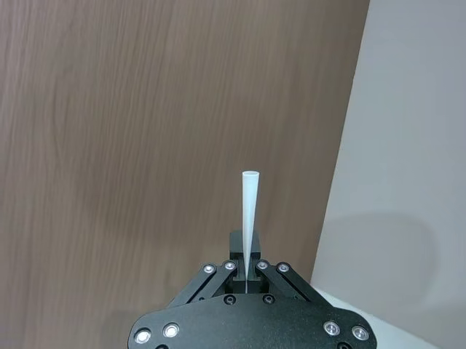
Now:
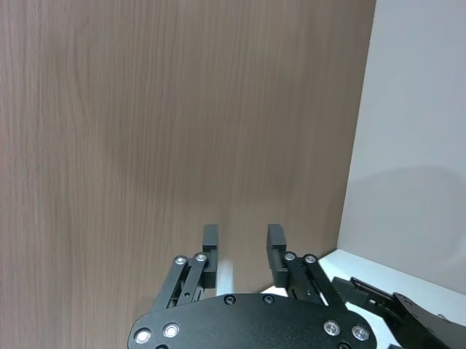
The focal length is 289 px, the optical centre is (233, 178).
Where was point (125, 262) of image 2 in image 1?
[86, 305]
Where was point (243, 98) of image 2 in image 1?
[223, 141]
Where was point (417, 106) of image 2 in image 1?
[393, 154]
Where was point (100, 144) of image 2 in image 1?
[71, 187]
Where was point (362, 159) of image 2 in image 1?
[339, 199]
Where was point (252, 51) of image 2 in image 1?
[235, 97]
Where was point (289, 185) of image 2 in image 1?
[264, 224]
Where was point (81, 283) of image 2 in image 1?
[35, 328]
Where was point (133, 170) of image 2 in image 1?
[104, 212]
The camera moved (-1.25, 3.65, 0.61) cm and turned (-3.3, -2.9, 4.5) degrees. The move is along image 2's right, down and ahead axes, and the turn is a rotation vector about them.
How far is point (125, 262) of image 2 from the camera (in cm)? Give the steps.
Same point in image 1: (86, 305)
Lens distortion: small
With the camera's turn undone = (86, 305) rotated by (3.3, 2.9, -4.5) degrees = (116, 293)
Parallax in y = 293 - 262 = 31 px
Pixels from centre = 293 - 178 = 115 px
Depth = (focal length × move down - pixels from centre × move ahead) / parallax = (289 × 3.65 - 115 × 0.61) / 31 = (1054.85 - 70.15) / 31 = 984.7 / 31 = 31.8 cm
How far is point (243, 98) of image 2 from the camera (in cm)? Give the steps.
Same point in image 1: (223, 141)
Lens distortion: small
With the camera's turn undone = (223, 141) rotated by (3.3, 2.9, -4.5) degrees = (234, 124)
Parallax in y = 124 - 98 = 26 px
Pixels from centre = 124 - 178 = -54 px
Depth = (focal length × move down - pixels from centre × move ahead) / parallax = (289 × 3.65 - (-54) × 0.61) / 26 = (1054.85 - (-32.94)) / 26 = 1087.79 / 26 = 41.8 cm
